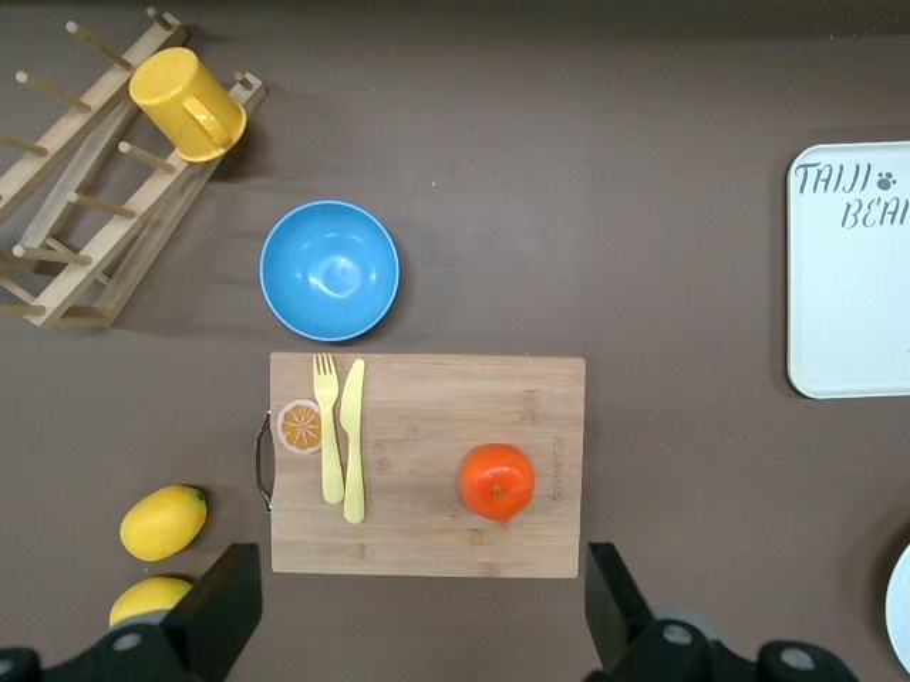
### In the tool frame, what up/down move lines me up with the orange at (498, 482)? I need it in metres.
Down by 0.10 metres

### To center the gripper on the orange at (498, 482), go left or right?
Right

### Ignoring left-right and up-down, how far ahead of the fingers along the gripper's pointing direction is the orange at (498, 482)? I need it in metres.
Roughly 0.35 metres

